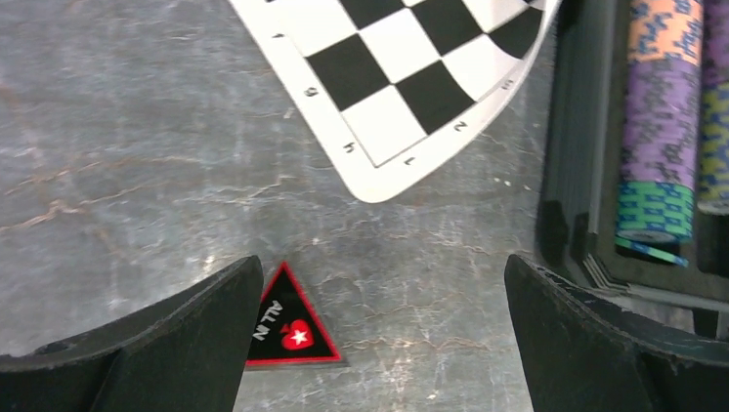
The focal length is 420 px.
Query: whether the spot at pixel (479, 343) is farther from the viewer than the spot at pixel (649, 266)
A) Yes
B) No
Result: A
Query: Range to the spot at pixel (246, 299)?
A) 0.210 m
B) 0.134 m
C) 0.328 m
Result: B
Query: Which is farther away in this picture, the spot at pixel (563, 298) or the spot at pixel (283, 314)?
A) the spot at pixel (283, 314)
B) the spot at pixel (563, 298)
Result: A
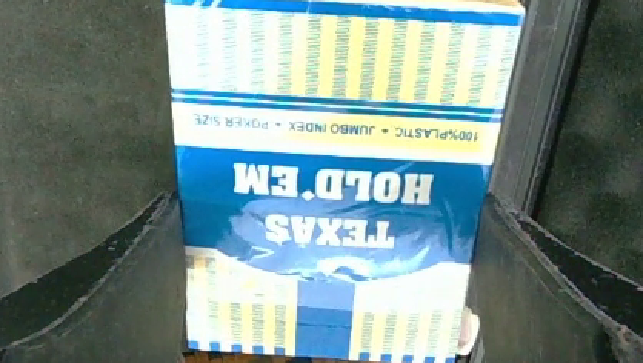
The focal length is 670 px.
Query: whether the spot at pixel (125, 288) is farther from the viewer than the spot at pixel (45, 253)
A) No
B) Yes
Result: A
Query: Range to the spot at pixel (551, 48)?
A) 0.163 m
B) 0.098 m
C) 0.058 m
Result: A
Query: Which is farther away in this picture, the spot at pixel (122, 139) or the spot at pixel (583, 245)?
A) the spot at pixel (122, 139)
B) the spot at pixel (583, 245)
Result: B
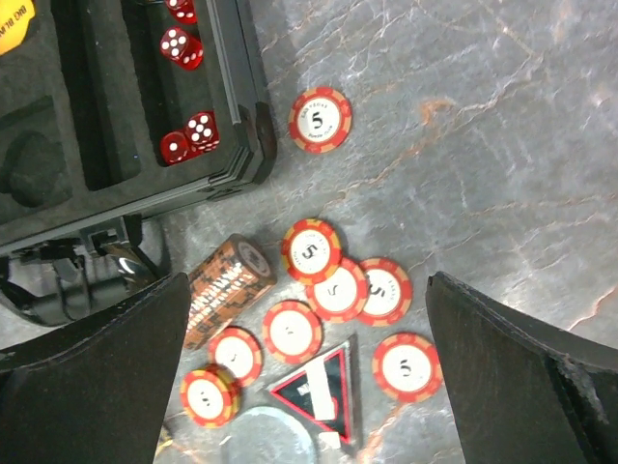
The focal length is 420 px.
Query: whether the spot at pixel (2, 20) is farther from the viewer than the spot at pixel (456, 290)
A) No
B) Yes
Result: B
Query: Range to the spot at pixel (518, 219)?
A) 0.220 m
B) 0.505 m
C) 0.333 m
D) 0.765 m
Result: A
